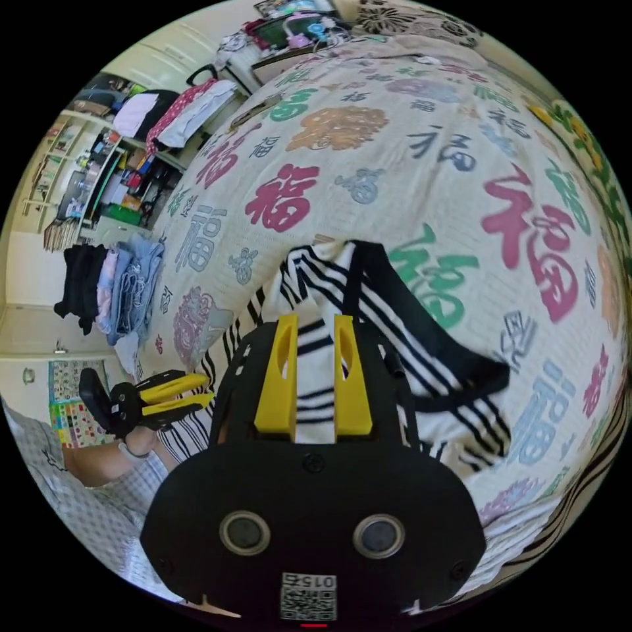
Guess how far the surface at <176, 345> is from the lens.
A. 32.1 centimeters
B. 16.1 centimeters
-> A. 32.1 centimeters
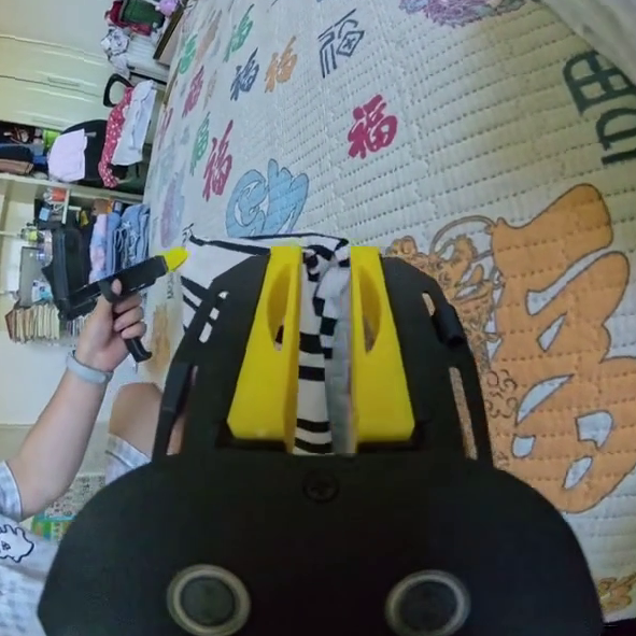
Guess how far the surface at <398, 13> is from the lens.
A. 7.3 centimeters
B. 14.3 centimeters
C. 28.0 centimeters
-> B. 14.3 centimeters
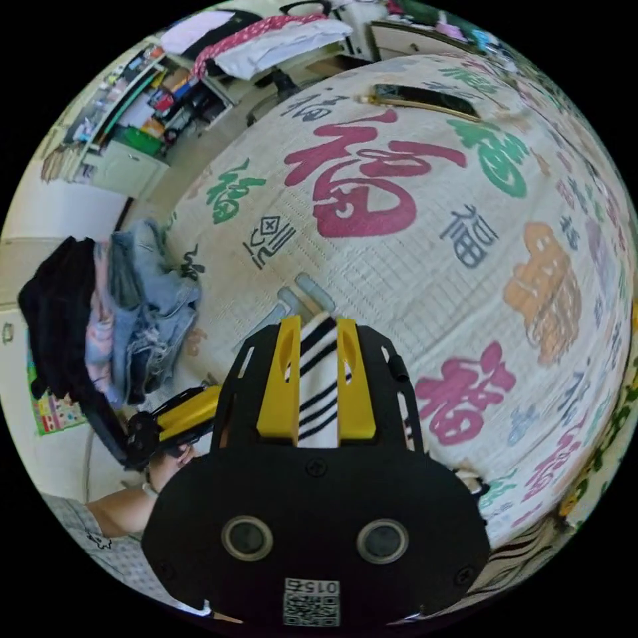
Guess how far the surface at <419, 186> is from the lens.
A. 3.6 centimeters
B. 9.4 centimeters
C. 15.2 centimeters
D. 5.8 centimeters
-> C. 15.2 centimeters
